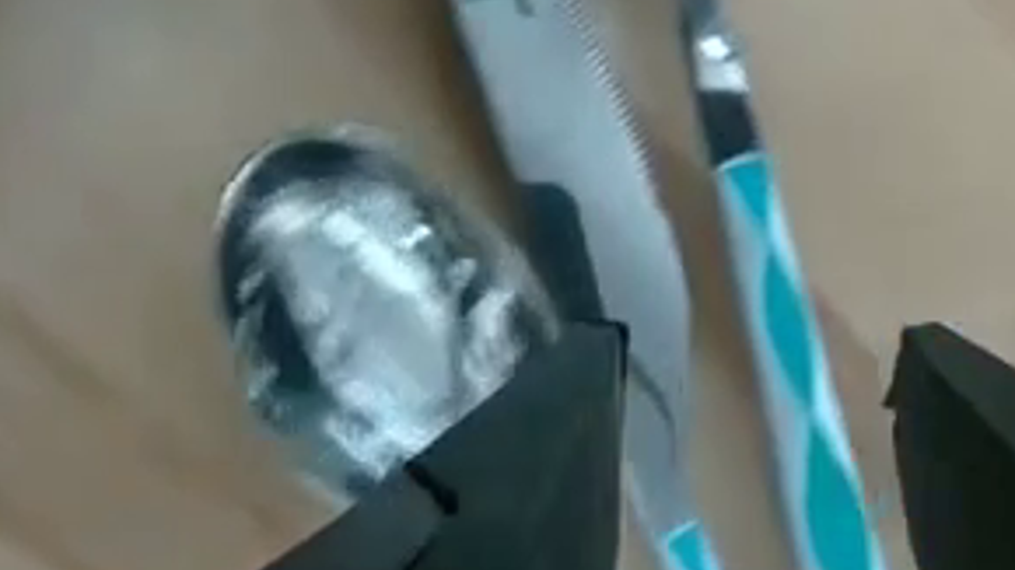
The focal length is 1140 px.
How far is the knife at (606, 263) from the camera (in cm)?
15.4
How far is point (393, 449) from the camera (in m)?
0.135
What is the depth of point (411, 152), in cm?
15.2
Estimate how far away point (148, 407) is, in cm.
15.1
